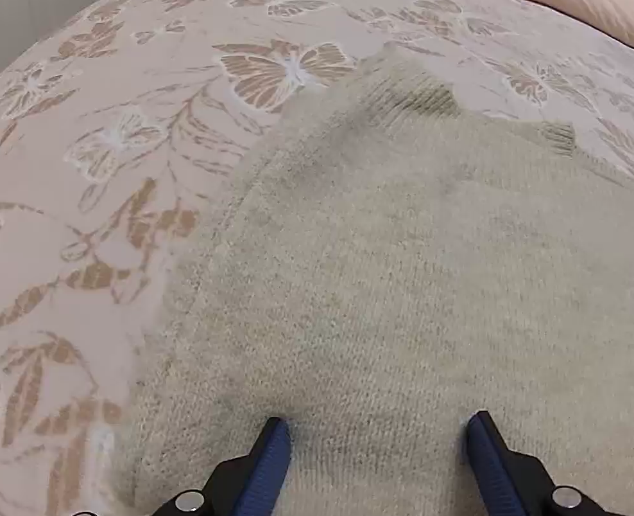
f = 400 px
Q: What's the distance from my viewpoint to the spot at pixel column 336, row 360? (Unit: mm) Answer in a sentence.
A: The distance between the lens and the spot at pixel column 336, row 360 is 126mm.
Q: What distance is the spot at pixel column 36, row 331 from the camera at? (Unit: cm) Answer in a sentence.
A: The distance between the lens and the spot at pixel column 36, row 331 is 14.9cm.
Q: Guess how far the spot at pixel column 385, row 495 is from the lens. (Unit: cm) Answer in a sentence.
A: From the viewpoint of this photo, the spot at pixel column 385, row 495 is 10.4cm away.
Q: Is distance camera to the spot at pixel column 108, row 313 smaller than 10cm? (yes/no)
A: no
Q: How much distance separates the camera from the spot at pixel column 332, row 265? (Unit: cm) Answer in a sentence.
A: Looking through the camera, the spot at pixel column 332, row 265 is about 14.5cm away.
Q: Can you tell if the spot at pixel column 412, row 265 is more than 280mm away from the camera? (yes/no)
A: no
